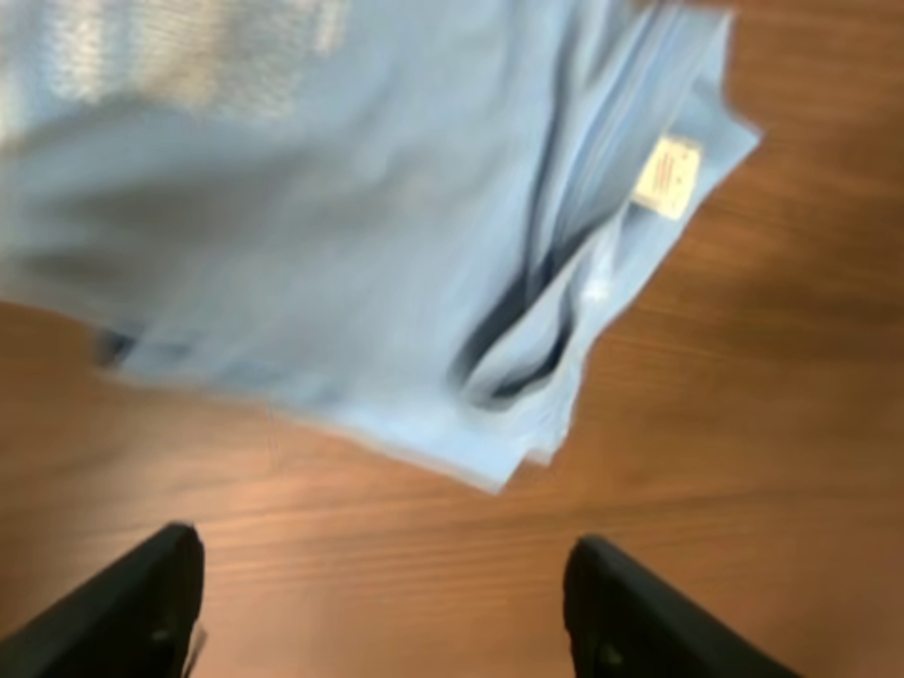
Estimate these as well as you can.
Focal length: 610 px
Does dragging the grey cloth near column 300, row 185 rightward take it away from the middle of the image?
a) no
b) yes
a)
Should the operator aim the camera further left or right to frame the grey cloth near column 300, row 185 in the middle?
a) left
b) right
a)
